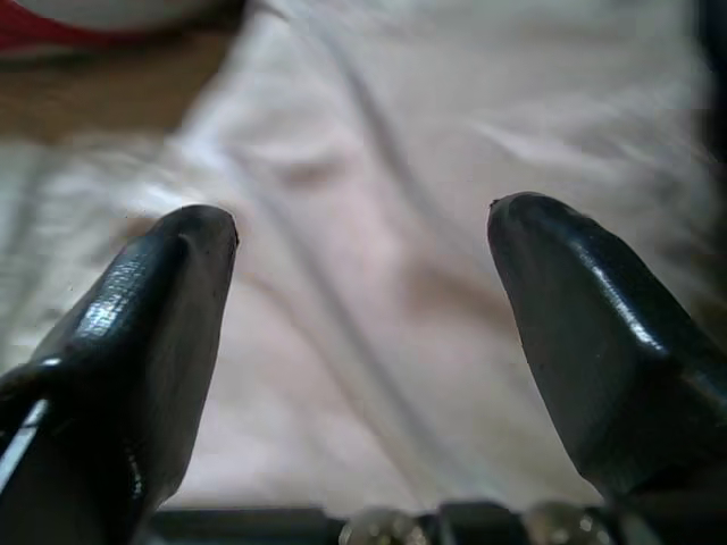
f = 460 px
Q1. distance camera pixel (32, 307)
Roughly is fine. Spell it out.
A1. three hundred eighty-two millimetres

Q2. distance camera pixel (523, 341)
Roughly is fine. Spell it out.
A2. eighty-nine millimetres

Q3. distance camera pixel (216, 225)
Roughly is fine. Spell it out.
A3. eighty-six millimetres

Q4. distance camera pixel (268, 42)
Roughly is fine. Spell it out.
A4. three hundred sixty-one millimetres

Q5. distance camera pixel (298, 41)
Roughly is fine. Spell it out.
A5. three hundred fifty millimetres

